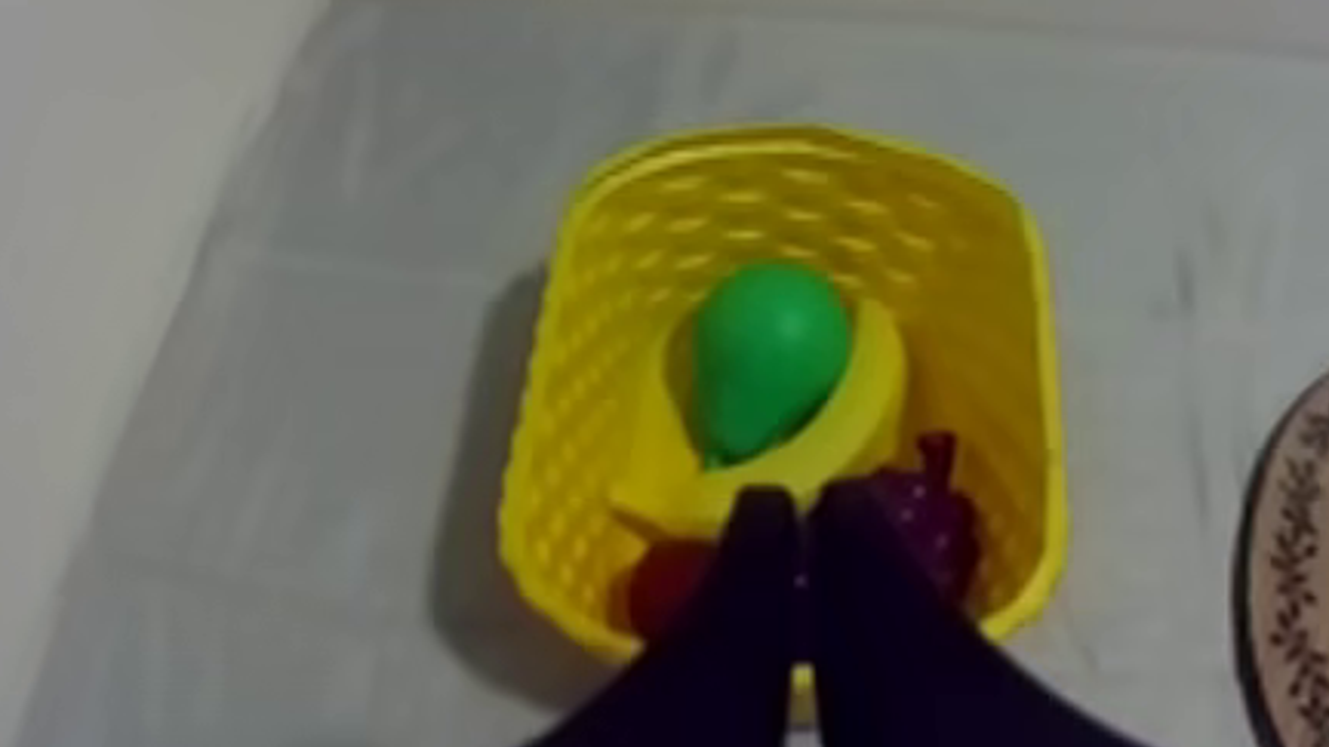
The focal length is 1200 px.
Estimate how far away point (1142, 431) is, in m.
0.52
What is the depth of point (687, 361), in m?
0.51
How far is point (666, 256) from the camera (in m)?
0.51
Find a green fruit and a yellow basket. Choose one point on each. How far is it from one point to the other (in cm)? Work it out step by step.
Green fruit: pixel (773, 318), depth ≈ 48.5 cm
Yellow basket: pixel (838, 201), depth ≈ 50.5 cm
Difference in the image plane ≈ 5.5 cm
Depth difference = 50.5 − 48.5 = 2.0 cm
Straight-line distance = √(difference in the image plane² + depth difference²) = √(5.5² + 2.0²) = 5.9 cm
